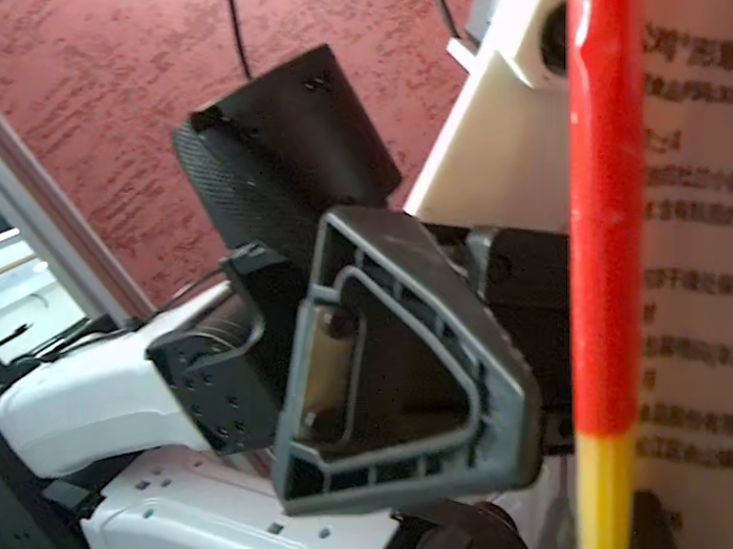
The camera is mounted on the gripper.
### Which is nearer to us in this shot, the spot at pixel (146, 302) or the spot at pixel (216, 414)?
The spot at pixel (216, 414).

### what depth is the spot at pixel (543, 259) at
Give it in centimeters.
20.6 cm.

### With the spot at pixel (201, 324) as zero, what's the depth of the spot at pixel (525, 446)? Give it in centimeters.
-21.8 cm.

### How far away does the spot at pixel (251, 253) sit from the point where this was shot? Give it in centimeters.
30.2 cm.

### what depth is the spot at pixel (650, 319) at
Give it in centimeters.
7.4 cm.

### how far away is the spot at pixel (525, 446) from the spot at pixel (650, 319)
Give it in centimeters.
5.2 cm.

